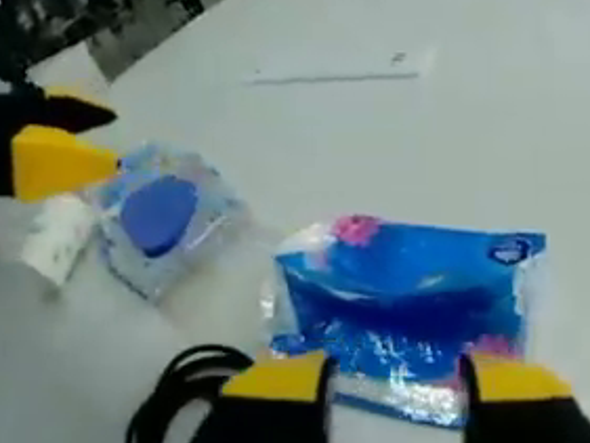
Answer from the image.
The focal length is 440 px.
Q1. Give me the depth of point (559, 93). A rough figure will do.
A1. 287 millimeters.

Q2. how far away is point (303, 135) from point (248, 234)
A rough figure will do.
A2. 116 millimeters.

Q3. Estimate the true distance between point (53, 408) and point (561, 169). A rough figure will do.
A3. 405 millimeters.

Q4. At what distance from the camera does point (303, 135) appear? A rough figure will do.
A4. 393 millimeters.

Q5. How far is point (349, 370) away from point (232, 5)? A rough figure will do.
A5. 970 millimeters.

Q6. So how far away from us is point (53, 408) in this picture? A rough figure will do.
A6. 285 millimeters.

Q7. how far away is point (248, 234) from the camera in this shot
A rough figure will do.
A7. 328 millimeters.

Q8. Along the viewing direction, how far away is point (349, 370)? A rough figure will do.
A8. 210 millimeters.

